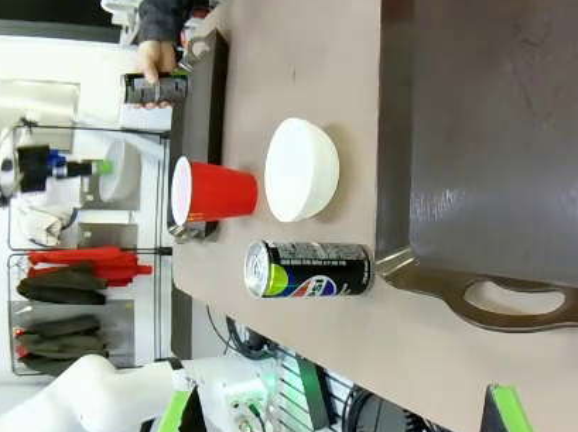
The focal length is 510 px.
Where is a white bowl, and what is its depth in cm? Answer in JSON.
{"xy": [303, 158], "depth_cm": 51.9}
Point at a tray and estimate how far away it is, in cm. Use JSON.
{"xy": [547, 127], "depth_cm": 32.1}
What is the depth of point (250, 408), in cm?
101.4
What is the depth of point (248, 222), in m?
0.77
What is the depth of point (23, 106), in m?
3.27
